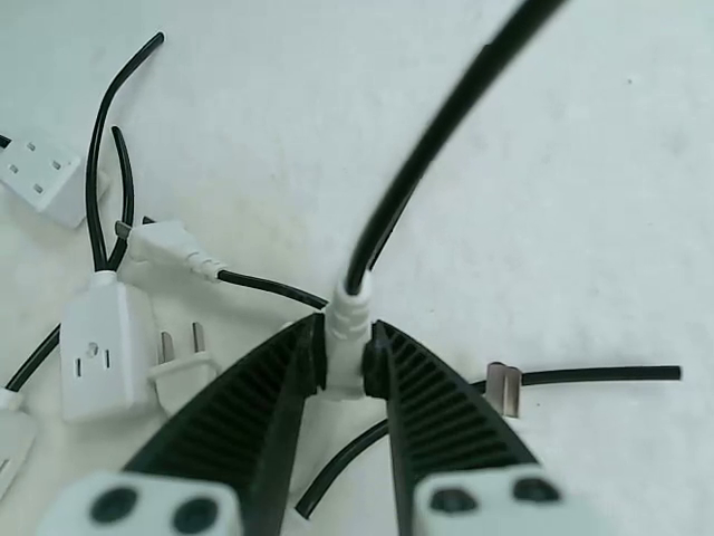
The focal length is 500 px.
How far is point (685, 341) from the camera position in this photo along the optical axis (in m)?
0.161

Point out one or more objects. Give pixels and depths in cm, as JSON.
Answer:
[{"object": "white socket block", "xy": [104, 347], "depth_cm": 18.0}]

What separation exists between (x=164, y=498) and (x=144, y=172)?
0.184 m

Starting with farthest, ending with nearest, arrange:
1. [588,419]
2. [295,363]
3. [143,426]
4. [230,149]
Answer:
[230,149] > [143,426] > [588,419] > [295,363]

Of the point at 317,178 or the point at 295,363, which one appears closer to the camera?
the point at 295,363

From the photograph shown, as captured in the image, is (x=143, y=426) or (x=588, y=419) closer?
(x=588, y=419)

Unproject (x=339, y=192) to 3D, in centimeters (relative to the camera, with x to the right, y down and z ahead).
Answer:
(-1.2, -3.1, 20.2)

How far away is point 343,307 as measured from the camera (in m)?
0.123

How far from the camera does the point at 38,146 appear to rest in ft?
0.713

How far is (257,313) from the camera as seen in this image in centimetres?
19.3

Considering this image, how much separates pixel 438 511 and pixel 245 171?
173 mm

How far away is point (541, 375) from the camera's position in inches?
6.43

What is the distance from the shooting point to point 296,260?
0.646 ft

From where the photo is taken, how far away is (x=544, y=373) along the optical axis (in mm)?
164

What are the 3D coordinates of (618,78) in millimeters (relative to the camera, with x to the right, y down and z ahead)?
(95, -73, 193)

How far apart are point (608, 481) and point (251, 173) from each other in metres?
0.172

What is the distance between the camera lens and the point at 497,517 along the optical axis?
0.071m
